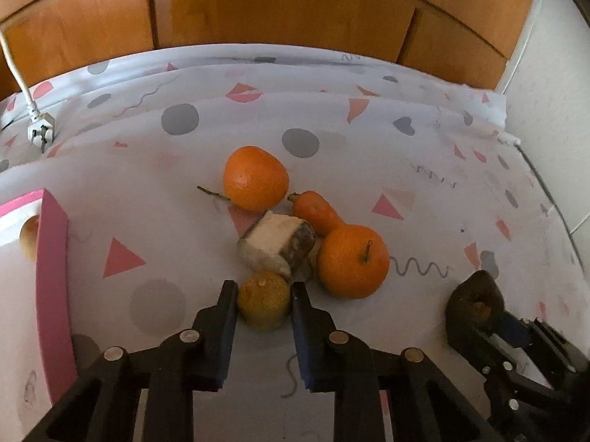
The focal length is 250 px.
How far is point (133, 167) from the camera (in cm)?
15.9
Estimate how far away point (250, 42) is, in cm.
27.4
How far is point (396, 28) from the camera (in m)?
0.266
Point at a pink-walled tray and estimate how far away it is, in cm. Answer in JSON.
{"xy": [53, 264], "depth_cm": 9.9}
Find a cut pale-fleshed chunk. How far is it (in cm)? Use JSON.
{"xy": [276, 245], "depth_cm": 11.4}
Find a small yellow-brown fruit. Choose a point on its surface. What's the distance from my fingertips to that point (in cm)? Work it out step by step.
Where the fingertips would meet: at (261, 287), depth ≈ 13.1 cm
Small yellow-brown fruit: at (263, 298), depth ≈ 10.5 cm
Forward = object depth - fingertip depth = 10.5 - 13.1 = -2.6 cm
Right of the fingertips ≈ 0.1 cm
Down from the fingertips ≈ -0.1 cm
Total distance = √(forward² + right² + down²) = √((-2.6)² + 0.1² + (-0.1)²) = 2.6 cm
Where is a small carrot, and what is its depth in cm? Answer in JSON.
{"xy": [315, 212], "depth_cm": 14.3}
